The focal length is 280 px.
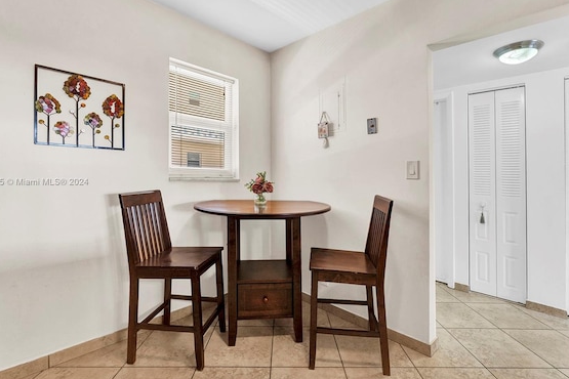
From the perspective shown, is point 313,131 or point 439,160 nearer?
point 313,131

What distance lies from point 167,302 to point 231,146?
1.47 m

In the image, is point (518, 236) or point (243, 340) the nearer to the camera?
point (243, 340)

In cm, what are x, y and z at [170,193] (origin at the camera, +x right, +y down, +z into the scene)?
(-92, 3, 225)

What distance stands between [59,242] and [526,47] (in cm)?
348

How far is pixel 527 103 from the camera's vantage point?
258 cm

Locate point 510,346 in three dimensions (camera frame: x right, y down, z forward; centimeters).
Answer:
(157, 110, 196)

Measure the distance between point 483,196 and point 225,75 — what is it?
9.45 ft

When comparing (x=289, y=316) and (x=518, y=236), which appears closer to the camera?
(x=289, y=316)

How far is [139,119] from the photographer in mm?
2061

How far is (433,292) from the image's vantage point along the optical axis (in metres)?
1.90

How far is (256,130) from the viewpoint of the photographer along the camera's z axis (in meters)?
2.85

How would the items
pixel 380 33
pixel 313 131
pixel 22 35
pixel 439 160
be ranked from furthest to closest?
pixel 439 160 > pixel 313 131 > pixel 380 33 > pixel 22 35

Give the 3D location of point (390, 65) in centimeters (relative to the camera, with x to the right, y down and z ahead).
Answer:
(77, -91, 200)

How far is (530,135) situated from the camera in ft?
8.42

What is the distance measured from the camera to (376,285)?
1.64 metres

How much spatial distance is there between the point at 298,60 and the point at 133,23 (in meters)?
1.41

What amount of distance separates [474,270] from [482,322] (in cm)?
79

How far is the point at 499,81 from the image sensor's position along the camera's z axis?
8.92 ft

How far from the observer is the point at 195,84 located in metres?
2.46

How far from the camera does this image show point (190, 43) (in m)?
2.32

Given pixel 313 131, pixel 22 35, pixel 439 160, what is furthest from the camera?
pixel 439 160

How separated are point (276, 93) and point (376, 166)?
1.41m
